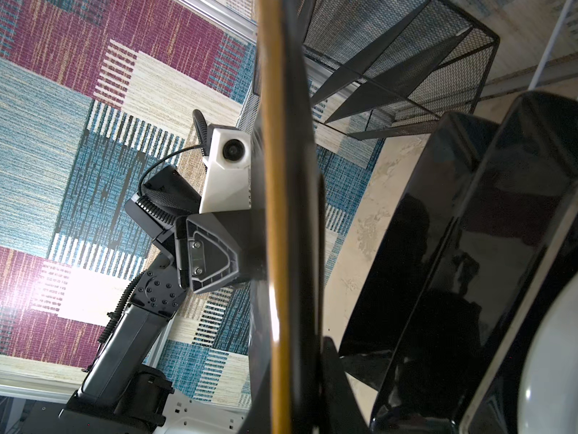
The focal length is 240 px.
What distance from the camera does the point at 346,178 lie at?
766 millimetres

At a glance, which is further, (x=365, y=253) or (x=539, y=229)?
(x=365, y=253)

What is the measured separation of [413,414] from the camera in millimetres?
140

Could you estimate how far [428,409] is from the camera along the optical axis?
5.36 inches

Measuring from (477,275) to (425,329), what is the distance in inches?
1.59

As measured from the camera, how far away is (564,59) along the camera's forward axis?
0.312m

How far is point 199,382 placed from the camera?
2.718 ft

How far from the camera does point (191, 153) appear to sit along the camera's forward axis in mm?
679

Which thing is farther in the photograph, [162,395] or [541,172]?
[162,395]

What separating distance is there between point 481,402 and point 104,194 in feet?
2.634

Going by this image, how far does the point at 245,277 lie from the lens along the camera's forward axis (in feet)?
0.639

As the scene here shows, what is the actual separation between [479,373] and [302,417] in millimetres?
119

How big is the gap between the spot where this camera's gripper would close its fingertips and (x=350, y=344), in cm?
12.4

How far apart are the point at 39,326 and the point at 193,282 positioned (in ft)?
2.537

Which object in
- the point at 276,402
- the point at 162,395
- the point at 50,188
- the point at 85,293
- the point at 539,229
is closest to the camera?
the point at 276,402

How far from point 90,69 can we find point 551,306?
85.0cm

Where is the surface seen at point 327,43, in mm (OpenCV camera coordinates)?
(90, -367, 546)

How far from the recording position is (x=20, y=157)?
2.010 ft

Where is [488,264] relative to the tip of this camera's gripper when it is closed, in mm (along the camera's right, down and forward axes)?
(101, -26, 29)

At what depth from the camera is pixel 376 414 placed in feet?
0.490

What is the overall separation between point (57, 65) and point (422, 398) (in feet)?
2.837

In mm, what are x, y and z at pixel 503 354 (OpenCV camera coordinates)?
(111, 66, 120)

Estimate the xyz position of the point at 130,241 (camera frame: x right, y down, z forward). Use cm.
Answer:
(-43.2, 6.1, 69.7)

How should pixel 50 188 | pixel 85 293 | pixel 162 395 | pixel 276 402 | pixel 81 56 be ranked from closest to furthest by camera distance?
pixel 276 402, pixel 162 395, pixel 81 56, pixel 50 188, pixel 85 293

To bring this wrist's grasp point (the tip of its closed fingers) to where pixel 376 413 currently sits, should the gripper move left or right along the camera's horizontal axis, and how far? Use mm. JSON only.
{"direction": "right", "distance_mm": 48}

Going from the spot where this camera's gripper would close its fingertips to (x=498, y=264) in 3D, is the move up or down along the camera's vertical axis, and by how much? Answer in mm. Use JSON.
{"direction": "up", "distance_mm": 26}

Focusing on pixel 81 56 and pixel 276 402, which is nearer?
pixel 276 402
